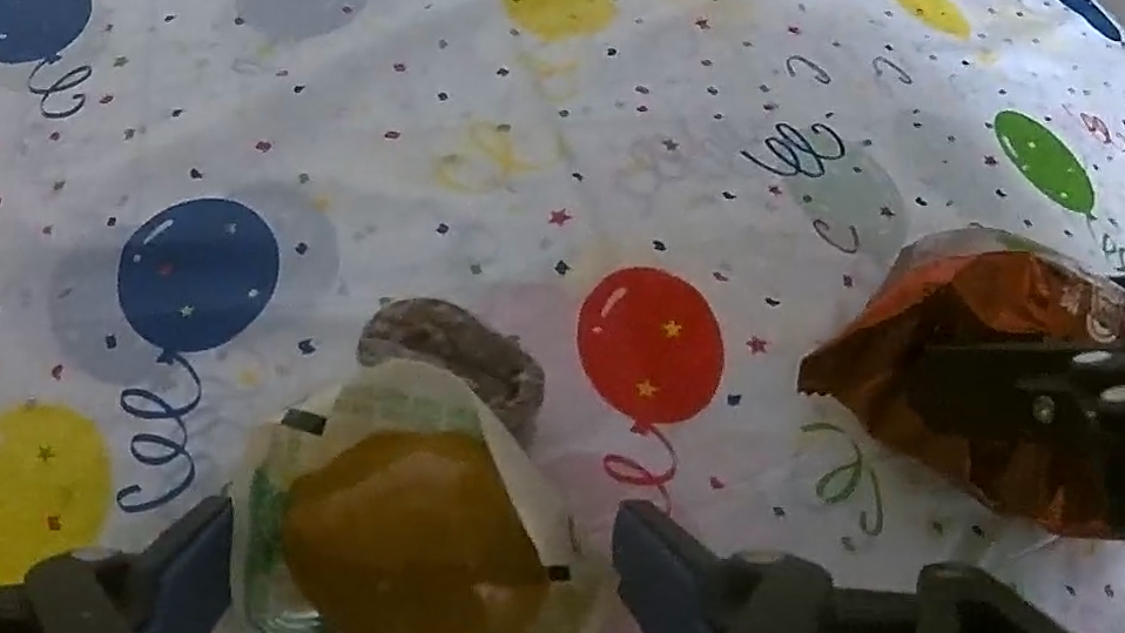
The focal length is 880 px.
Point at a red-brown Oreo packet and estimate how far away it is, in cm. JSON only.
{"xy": [971, 282], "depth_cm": 15.6}
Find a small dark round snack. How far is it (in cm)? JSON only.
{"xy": [430, 330], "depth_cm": 16.0}
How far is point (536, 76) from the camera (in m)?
0.25
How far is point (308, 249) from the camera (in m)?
0.20
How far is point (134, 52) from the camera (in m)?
0.24
